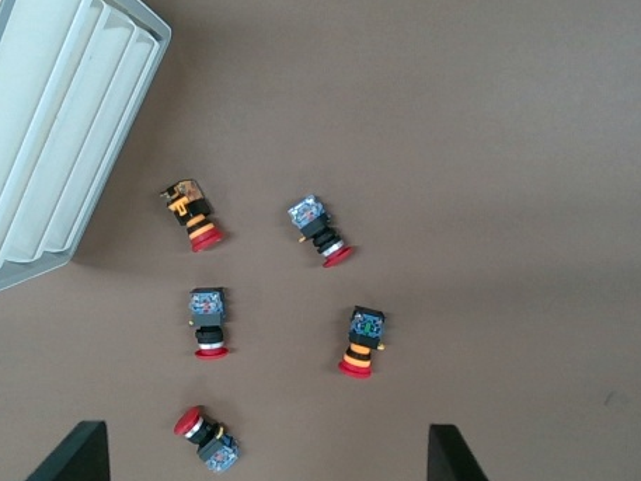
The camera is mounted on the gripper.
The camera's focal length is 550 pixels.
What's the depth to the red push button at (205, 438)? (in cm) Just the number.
63.0

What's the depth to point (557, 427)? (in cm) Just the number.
65.2

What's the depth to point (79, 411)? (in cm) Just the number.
64.5

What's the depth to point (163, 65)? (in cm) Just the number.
58.8

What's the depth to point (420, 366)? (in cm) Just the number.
63.9

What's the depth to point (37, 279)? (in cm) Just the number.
62.1

